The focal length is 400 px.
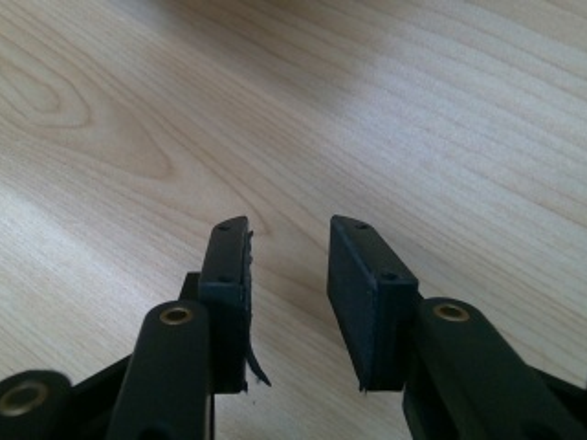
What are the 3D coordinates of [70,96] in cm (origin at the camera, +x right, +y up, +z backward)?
(-8.2, 4.6, -13.9)

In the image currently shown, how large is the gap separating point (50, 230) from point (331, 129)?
0.342 ft

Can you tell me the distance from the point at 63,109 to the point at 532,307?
0.173 m

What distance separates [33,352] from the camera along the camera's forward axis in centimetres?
12.7

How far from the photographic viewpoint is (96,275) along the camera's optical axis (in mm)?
131

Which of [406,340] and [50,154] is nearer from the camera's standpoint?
[406,340]

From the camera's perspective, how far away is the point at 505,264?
0.437 ft

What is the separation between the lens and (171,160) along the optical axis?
0.447 feet

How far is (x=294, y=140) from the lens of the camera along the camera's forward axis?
138mm

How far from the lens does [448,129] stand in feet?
0.455

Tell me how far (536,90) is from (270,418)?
139 mm

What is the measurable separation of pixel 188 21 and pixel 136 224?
3.03 inches

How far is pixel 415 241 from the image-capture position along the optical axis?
0.134 m

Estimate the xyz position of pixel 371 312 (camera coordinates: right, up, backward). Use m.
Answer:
(0.014, -0.017, -0.074)

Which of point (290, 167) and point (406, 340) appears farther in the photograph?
point (290, 167)

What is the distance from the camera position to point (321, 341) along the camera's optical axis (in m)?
0.129

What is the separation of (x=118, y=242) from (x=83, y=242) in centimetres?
1.3

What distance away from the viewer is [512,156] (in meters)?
0.138

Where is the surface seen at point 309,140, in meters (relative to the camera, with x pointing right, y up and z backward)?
(0.005, 0.027, -0.138)

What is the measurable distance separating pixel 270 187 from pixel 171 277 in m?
0.045

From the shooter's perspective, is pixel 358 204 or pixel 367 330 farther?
pixel 358 204
